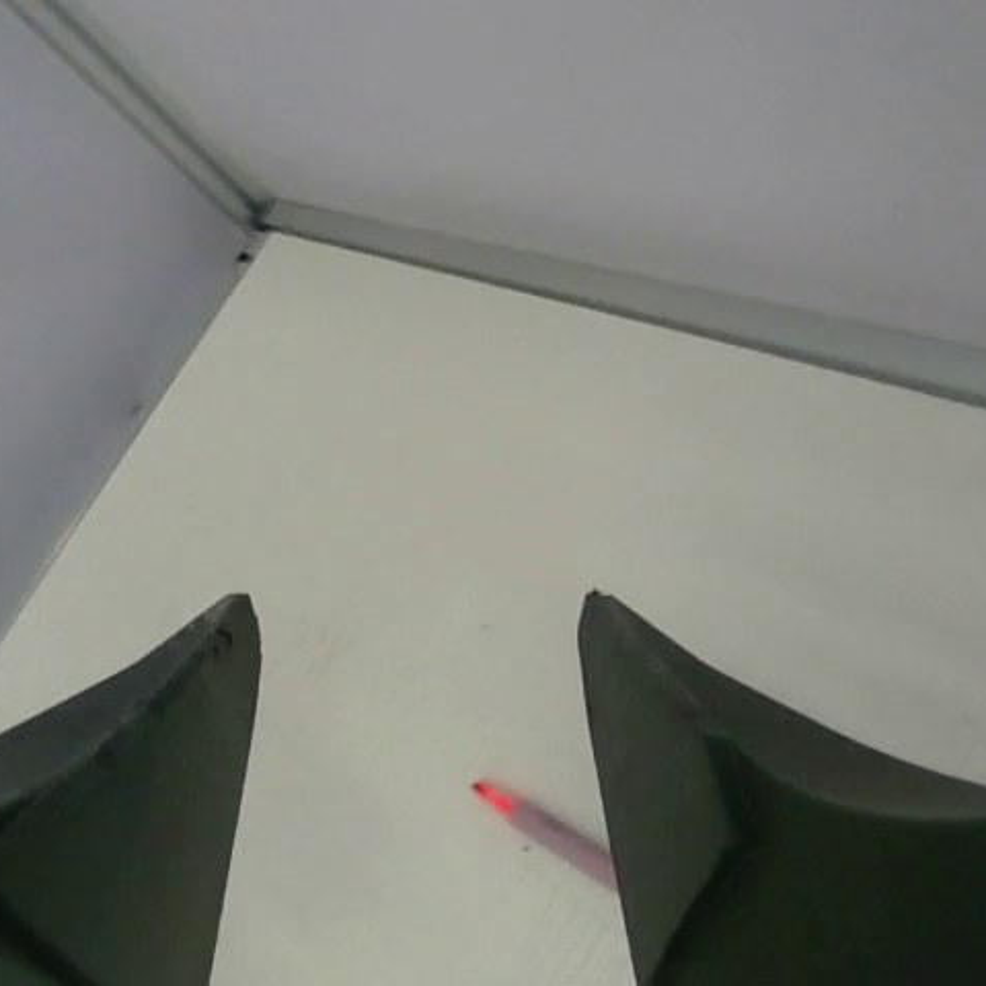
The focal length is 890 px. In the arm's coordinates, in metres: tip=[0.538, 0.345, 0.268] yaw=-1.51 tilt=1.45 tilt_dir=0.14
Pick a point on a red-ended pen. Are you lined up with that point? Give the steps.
Red-ended pen: pixel (535, 822)
Going straight down, the gripper lands at: (768, 841)
Offset right in the image ≈ -0.093 m
Offset up in the image ≈ 0.017 m
Image right, in the arm's axes = (cos(yaw), sin(yaw)) = (cos(-1.51), sin(-1.51)) = (0.061, -0.998)
Image up, in the arm's axes = (-sin(yaw), cos(yaw)) = (0.998, 0.061)
Move = offset right × image right + offset up × image up = -0.093 × (0.061, -0.998) + 0.017 × (0.998, 0.061) = (0.011, 0.094) m
New position = tip + move = (0.538, 0.345) + (0.011, 0.094) = (0.549, 0.439) m
Distance to move = √(0.011² + 0.094²) = 0.095 m
Lined up (within 0.02 m)? 0.095 ≥ 0.02, so no
